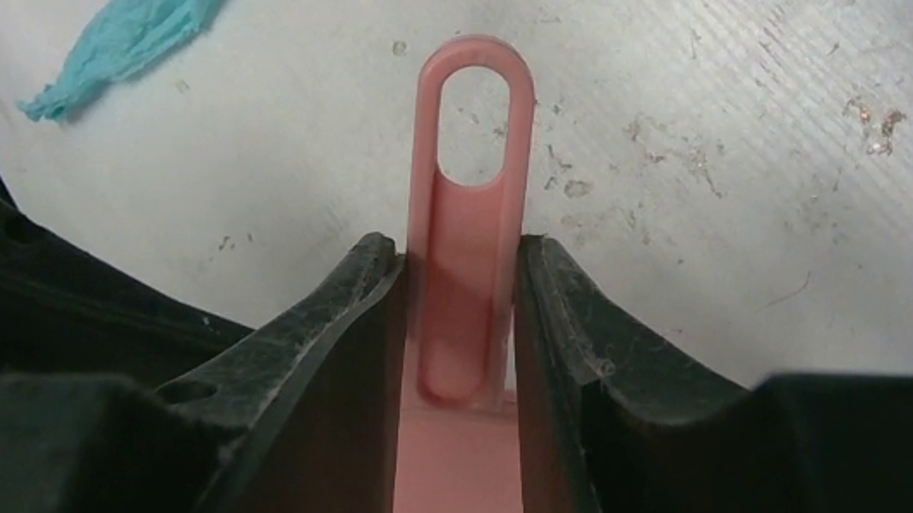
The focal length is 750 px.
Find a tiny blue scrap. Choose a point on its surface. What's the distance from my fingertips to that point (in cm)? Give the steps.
Where the fingertips would meet: pixel (459, 250), depth: about 14.9 cm
Tiny blue scrap: pixel (160, 12), depth: about 37.0 cm
Forward = object depth - fingertip depth = 37.0 - 14.9 = 22.1 cm
Right of the fingertips: about -15.4 cm
Down from the fingertips: about -9.1 cm
Straight-line distance = sqrt(forward^2 + right^2 + down^2) = sqrt(22.1^2 + (-15.4)^2 + (-9.1)^2) = 28.4 cm
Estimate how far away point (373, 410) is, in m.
0.09
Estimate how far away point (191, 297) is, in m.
0.37
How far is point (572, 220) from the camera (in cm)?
28.9
